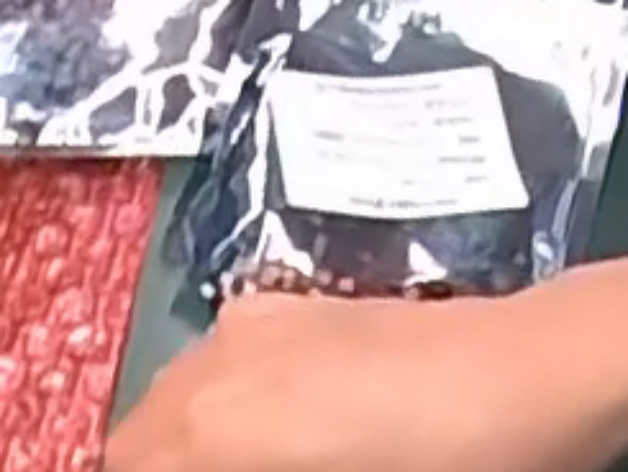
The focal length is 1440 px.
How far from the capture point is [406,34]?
0.382 m

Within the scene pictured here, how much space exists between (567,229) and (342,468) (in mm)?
130

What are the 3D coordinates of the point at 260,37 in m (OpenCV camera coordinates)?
(-0.014, -0.052, 0.383)

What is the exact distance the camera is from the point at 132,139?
36.9 centimetres

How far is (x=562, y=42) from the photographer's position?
375 mm

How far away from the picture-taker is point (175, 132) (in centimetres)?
37.0

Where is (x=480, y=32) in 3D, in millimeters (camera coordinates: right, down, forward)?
(43, -53, 380)

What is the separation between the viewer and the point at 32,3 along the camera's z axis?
399 millimetres

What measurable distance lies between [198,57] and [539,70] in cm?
8.9

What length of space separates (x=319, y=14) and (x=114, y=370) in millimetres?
121

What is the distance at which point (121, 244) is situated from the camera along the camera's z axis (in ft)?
1.148

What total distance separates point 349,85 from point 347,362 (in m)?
0.141

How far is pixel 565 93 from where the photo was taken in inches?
14.44

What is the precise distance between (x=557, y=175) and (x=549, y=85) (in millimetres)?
27

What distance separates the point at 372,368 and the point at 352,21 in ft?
0.532

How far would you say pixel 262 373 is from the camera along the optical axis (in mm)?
248

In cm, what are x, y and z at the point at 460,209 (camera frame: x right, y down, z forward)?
(3.5, -0.6, 35.0)

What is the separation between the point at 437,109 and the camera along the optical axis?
37.1cm
